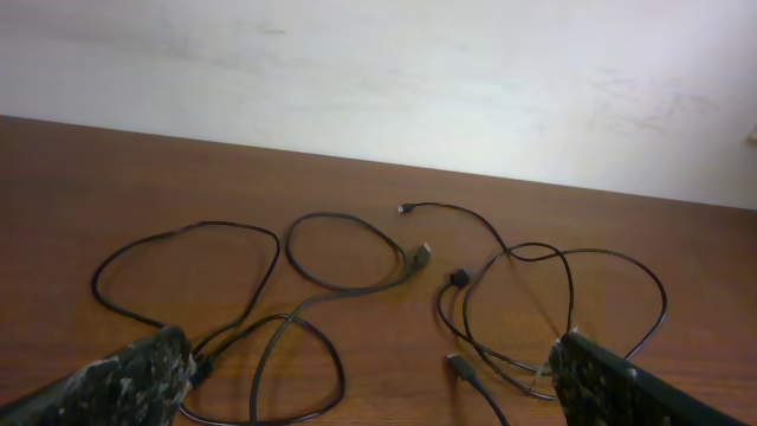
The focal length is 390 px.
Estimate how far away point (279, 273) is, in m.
0.36
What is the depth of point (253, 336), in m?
0.30
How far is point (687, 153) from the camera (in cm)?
71.4
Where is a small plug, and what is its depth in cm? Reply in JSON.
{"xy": [461, 367], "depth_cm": 30.5}
